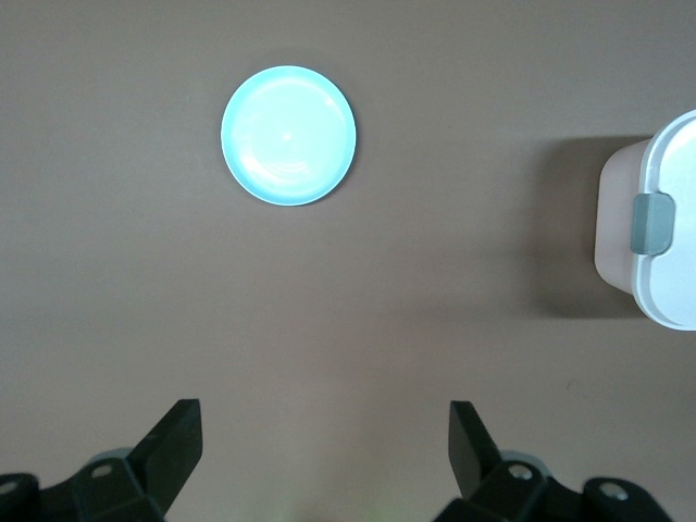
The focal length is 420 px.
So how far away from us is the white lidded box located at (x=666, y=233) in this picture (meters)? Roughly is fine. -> 0.44 meters.
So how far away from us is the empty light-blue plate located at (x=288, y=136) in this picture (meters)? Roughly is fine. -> 0.59 meters.
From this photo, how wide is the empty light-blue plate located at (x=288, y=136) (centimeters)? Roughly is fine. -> Best guess: 19 centimeters.
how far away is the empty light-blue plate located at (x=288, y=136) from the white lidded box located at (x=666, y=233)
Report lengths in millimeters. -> Roughly 467 millimeters.
